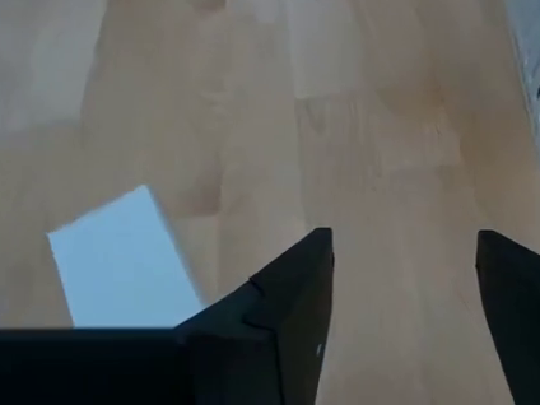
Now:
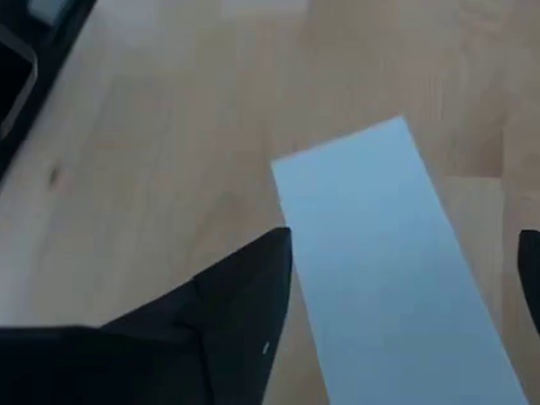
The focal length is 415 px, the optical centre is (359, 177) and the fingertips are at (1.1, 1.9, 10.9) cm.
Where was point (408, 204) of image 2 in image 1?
[152, 262]
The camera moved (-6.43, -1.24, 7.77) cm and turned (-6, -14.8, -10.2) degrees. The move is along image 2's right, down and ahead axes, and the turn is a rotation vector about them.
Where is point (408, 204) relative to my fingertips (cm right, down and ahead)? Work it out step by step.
Same point in image 1: (152, 262)
Lens distortion: small
Without the rotation = (152, 262) rotated by (6, 14.8, 10.2) degrees = (267, 187)
Disparity in x = 267 - 408 = -141 px
Pixels from centre = 267 - 359 = -92 px
Depth = (focal length × move right - pixels from centre × move ahead) / disparity = (415 × (-6.43) - (-92) × 7.77) / (-141) = (-2668.45 - (-714.84)) / (-141) = -1953.61 / (-141) = 13.9 cm
Right of the camera = (x - centre x) × depth / focal length = (408 - 359) × 13.9 / 415 = 1.6 cm
Down from the camera = (y - centre y) × depth / focal length = (204 - 177) × 13.9 / 415 = 0.9 cm
Offset = (right, down, depth) - fingertips = (1.6, 0.9, 13.9) - (1.1, 1.9, 10.9) = (0.5, -1.0, 3.0) cm
Would the fingertips close on that exact spot? no
